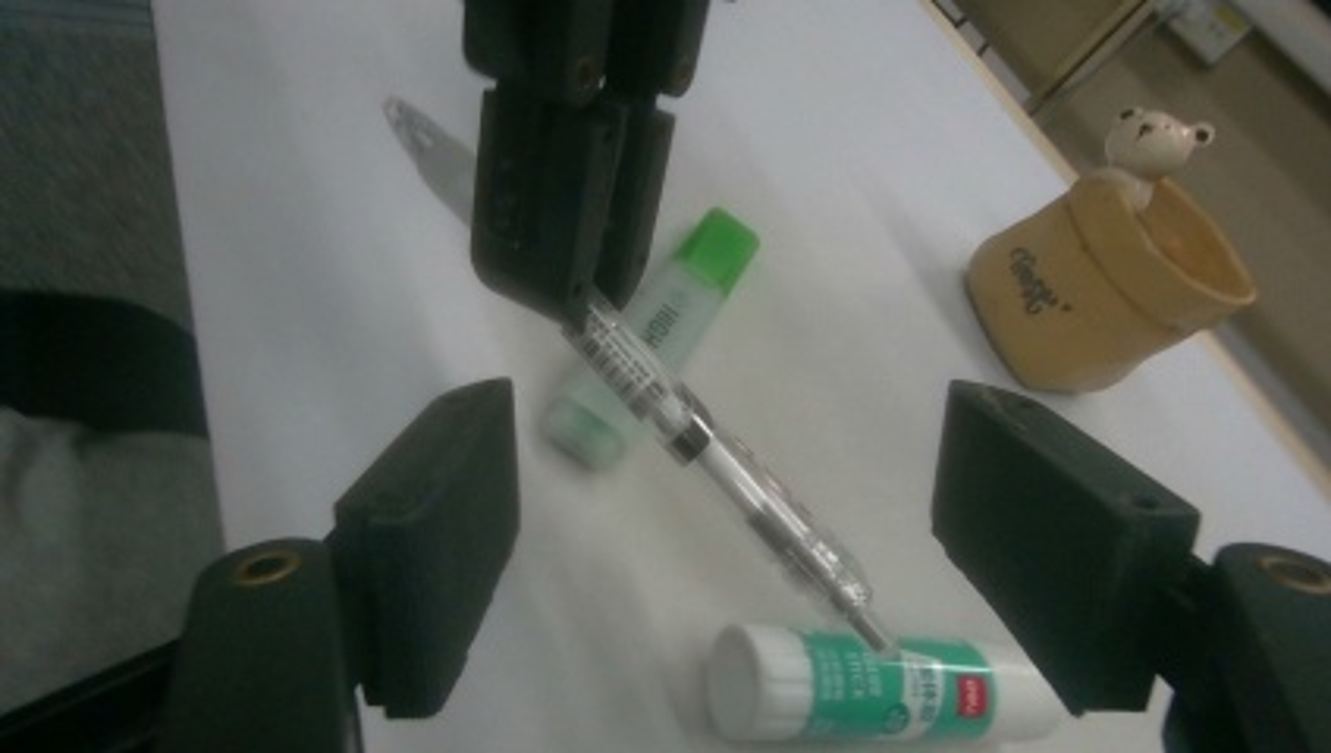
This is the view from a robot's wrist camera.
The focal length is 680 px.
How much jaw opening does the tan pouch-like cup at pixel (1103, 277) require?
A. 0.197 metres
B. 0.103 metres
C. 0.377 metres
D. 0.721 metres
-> B
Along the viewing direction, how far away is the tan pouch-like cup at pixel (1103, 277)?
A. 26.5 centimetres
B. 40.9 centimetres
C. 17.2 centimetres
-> A
